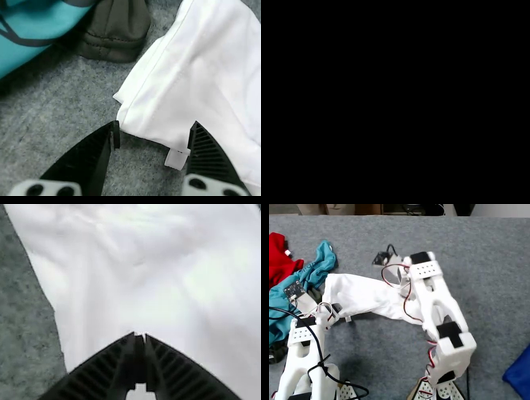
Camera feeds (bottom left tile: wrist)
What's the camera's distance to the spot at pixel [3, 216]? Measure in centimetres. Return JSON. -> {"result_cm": 16.0}
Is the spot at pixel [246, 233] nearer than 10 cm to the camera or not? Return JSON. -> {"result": false}
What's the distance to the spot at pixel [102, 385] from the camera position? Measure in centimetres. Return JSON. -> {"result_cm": 10.5}
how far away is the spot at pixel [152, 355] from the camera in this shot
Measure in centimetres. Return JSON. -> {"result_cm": 11.8}
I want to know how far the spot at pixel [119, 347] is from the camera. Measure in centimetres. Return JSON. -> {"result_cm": 12.2}
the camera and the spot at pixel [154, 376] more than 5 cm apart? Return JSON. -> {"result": true}
